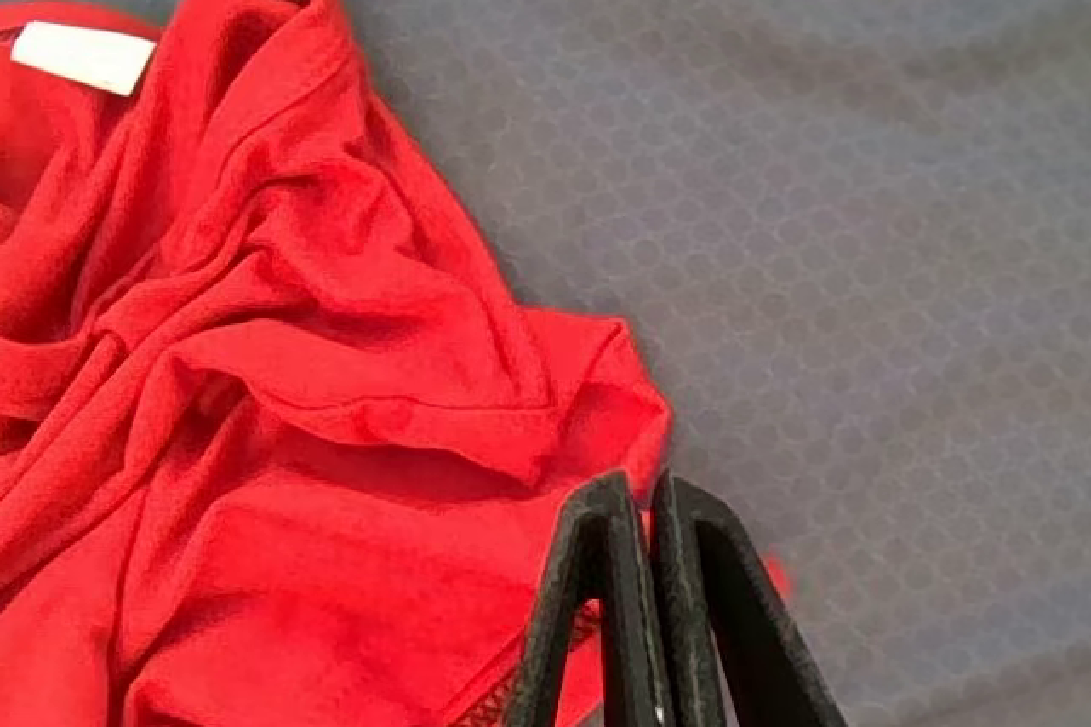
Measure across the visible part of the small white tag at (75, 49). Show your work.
Actual size ≈ 3.1 cm
Edges: (19, 33), (143, 70)
Size in the image = √((143 − 19)² + (70 − 33)²) = 129 px
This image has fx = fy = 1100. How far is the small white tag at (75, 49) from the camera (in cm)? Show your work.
Depth = focal length × actual size / size in the image = 1100 × 3.1 / 129 = 26.4 cm
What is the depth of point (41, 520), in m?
0.25
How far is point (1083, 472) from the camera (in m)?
0.26
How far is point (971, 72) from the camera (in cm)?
26.4
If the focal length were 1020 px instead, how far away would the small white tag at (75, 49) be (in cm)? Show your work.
Depth = focal length × actual size / size in the image = 1020 × 3.1 / 129 = 24.5 cm
